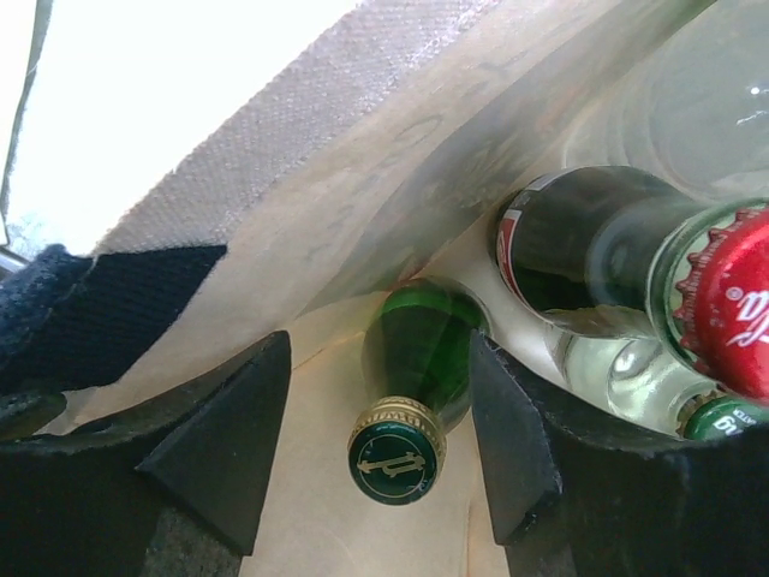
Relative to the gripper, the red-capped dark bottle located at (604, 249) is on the right.
